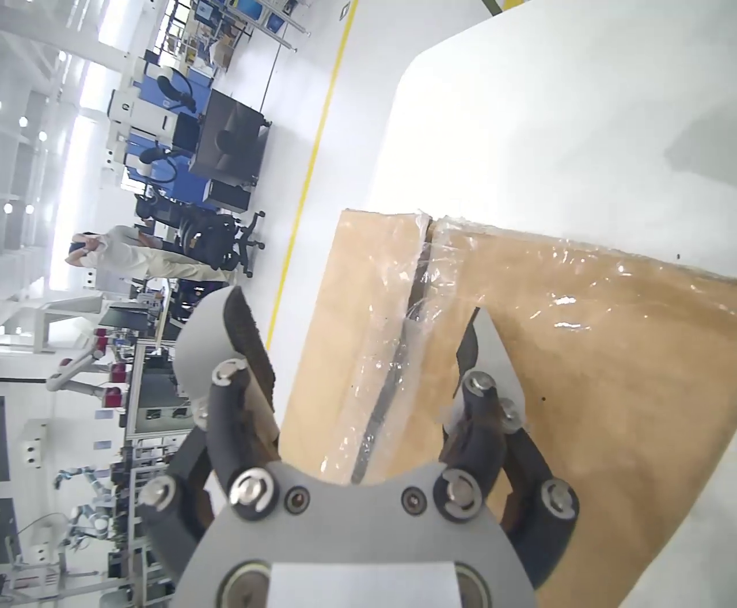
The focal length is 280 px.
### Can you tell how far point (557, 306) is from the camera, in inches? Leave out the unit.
4.2

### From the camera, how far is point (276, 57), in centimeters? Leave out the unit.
318.2

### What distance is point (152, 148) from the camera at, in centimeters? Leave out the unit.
266.6

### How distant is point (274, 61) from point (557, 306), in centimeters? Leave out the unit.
444.1

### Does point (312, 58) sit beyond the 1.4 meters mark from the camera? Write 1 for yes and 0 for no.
1

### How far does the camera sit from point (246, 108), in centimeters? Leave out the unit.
280.9

